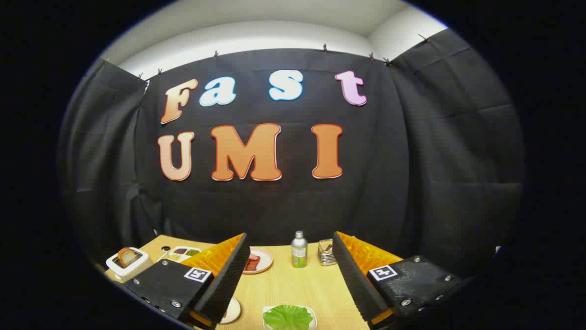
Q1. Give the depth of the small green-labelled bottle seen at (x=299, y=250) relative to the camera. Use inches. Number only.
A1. 20.2

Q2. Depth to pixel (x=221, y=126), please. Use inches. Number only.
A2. 32.1

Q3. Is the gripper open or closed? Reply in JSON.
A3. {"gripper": "open"}

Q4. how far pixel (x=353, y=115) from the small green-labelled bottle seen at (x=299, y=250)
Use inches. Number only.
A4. 32.8

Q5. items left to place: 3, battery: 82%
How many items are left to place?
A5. There are 3 items left to place.

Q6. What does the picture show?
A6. A fisheye view of a gripper with two orange-lined jaws over a wooden table with plates of food and a bottle, in front of a black curtain with colourful letters on it.

